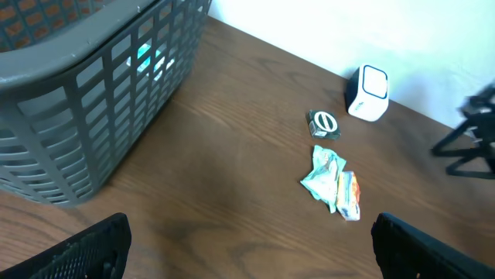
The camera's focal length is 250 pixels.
gripper move to the grey basket at pixel <90, 82> (L/R, U/D, F/B) (inches): 4.5 to the left, 1.2 up, 4.2 forward
the crinkled turquoise plastic packet at pixel <320, 181> left or right of hand: right
jaw tips to the crinkled turquoise plastic packet at pixel <320, 181> forward along the gripper's pointing direction (inches): 11.7
